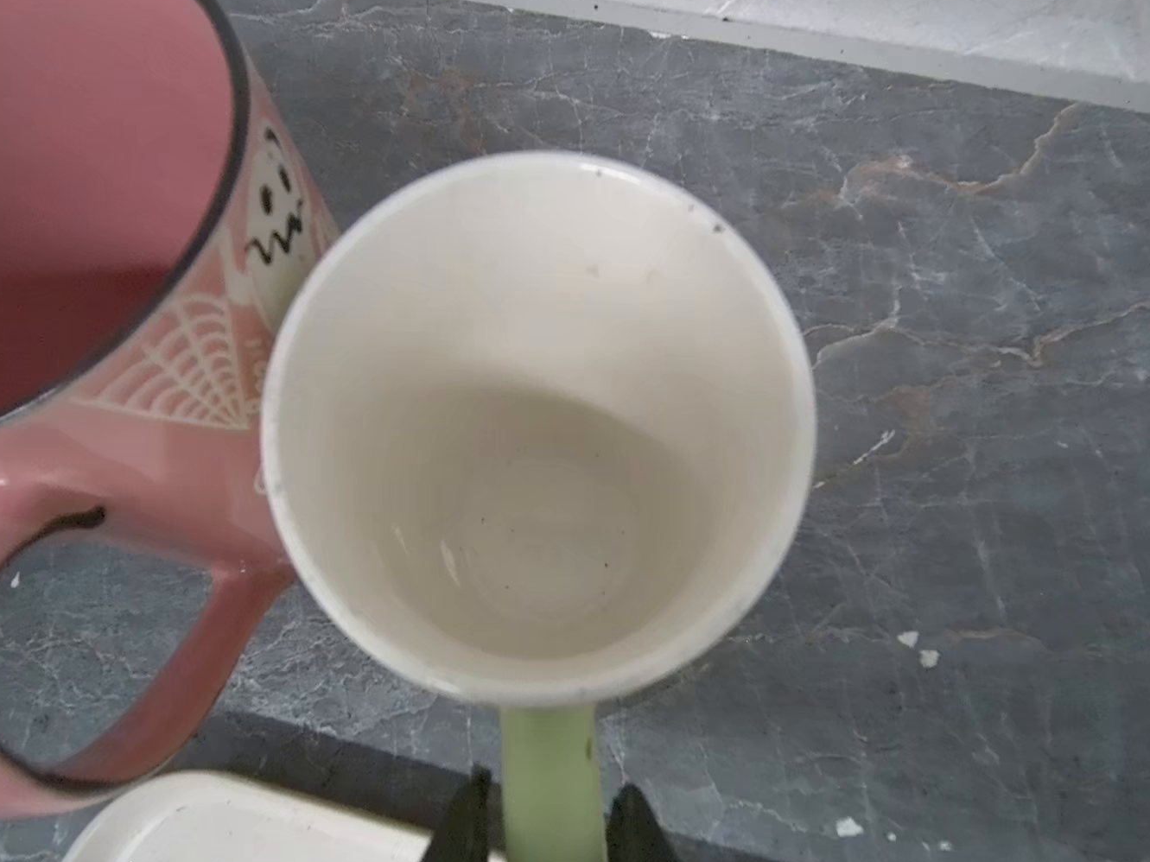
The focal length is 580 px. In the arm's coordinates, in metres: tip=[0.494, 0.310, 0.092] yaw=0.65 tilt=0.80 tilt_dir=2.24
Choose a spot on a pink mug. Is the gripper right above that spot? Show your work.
Pink mug: pixel (45, 227)
Where the gripper would land: (557, 810)
Error right in the image: about -0.110 m
Error up in the image: about 0.104 m
Image right, in the arm's axes = (cos(yaw), sin(yaw)) = (cos(0.65), sin(0.65)) = (0.796, 0.605)
Image up, in the arm's axes = (-sin(yaw), cos(yaw)) = (-0.605, 0.796)
Move = error right * image right + error up * image up = -0.110 * (0.796, 0.605) + 0.104 * (-0.605, 0.796) = (-0.150, 0.016) m
Goal = tip + move = (0.494, 0.310) + (-0.150, 0.016) = (0.344, 0.326) m
Length of the move = sqrt((-0.150)^2 + 0.016^2) = 0.151 m
Lined up (within 0.02 m)? 0.151 >= 0.02, so no
